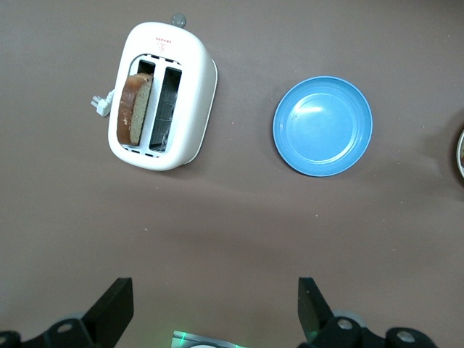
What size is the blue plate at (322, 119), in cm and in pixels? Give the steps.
Actual span ≈ 19.7 cm
Opposite edges: (322, 76), (322, 175)
Apparent span = 175 - 76 = 99 px
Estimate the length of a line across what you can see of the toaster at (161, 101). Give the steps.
Actual span ≈ 21.7 cm
Opposite edges: (145, 168), (179, 27)
Apparent span = sqrt((179 - 145)^2 + (168 - 27)^2) = 145 px
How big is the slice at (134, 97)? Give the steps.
Actual span ≈ 10.2 cm
Opposite edges: (125, 143), (140, 73)
Apparent span = sqrt((140 - 125)^2 + (143 - 73)^2) = 72 px
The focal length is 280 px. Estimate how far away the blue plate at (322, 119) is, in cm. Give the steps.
Depth = focal length * actual span / apparent span = 280 * 19.7 / 99 = 55.7 cm
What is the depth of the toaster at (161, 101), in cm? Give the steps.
Depth = focal length * actual span / apparent span = 280 * 21.7 / 145 = 41.9 cm
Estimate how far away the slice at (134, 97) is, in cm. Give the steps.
Depth = focal length * actual span / apparent span = 280 * 10.2 / 72 = 39.7 cm
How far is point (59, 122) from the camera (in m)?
0.60
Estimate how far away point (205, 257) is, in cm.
63.7
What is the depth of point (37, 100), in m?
0.59
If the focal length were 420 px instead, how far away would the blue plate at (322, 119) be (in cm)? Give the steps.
Depth = focal length * actual span / apparent span = 420 * 19.7 / 99 = 83.6 cm
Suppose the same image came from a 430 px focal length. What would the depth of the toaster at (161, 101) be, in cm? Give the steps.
Depth = focal length * actual span / apparent span = 430 * 21.7 / 145 = 64.4 cm
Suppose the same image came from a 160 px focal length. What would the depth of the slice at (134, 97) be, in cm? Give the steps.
Depth = focal length * actual span / apparent span = 160 * 10.2 / 72 = 22.7 cm
